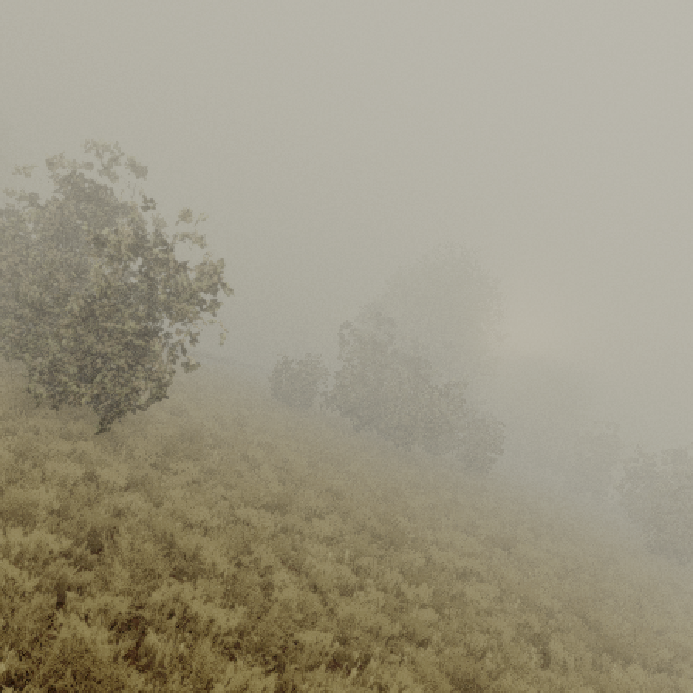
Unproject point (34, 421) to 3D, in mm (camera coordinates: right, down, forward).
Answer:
(-6699, 1662, 10792)

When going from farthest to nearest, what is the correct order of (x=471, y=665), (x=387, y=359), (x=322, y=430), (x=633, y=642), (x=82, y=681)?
(x=387, y=359) → (x=322, y=430) → (x=633, y=642) → (x=471, y=665) → (x=82, y=681)

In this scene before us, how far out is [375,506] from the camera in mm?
12461

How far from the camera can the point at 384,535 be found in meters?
11.6

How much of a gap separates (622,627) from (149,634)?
10914 mm

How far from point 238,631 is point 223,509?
12.8 feet

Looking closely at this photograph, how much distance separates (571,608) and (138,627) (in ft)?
31.6

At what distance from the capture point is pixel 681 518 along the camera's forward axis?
2435 cm

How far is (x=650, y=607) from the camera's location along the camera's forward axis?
13.9 meters

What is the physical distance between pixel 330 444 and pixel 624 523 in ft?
81.5

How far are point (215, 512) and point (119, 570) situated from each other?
3.54 meters

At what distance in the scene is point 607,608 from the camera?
12.5 m

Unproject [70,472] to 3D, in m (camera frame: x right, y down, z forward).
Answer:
(-4.64, 2.16, 8.38)

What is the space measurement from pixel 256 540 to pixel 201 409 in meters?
11.6

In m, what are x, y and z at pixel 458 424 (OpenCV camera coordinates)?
(7.37, 5.21, 31.90)

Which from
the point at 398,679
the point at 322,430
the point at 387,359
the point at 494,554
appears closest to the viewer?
the point at 398,679

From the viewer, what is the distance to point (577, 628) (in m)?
9.56

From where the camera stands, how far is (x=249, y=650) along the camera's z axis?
5740 mm

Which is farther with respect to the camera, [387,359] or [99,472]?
[387,359]

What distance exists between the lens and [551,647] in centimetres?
812

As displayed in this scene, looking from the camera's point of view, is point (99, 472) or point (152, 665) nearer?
point (152, 665)
